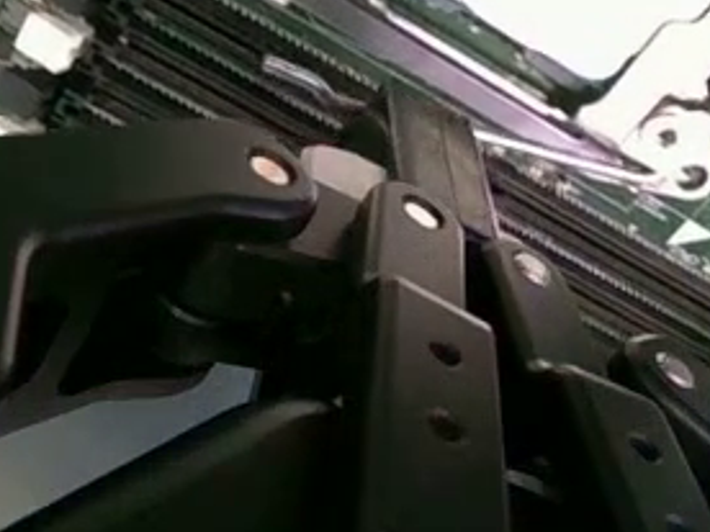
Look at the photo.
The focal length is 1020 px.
Along the camera's viewing axis, point column 266, row 119 is 6.9 inches out.
Depth comparison of point column 474, row 227 and point column 258, row 409: the farther is point column 474, row 227.
The z-distance from the camera to point column 361, row 32 is 6.5 inches.
Point column 297, row 65 appears at a camera distance of 6.7 inches.
Between point column 304, row 52 and point column 96, row 291, the one that lies farther from the camera is point column 304, row 52.
The estimated distance from point column 96, row 291 to point column 361, row 32 is 3.2 inches.
